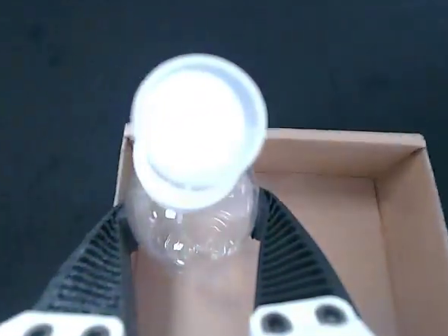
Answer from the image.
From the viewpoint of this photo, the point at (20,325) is 8 cm away.
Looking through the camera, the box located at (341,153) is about 19 cm away.
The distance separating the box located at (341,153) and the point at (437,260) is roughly 7 cm.
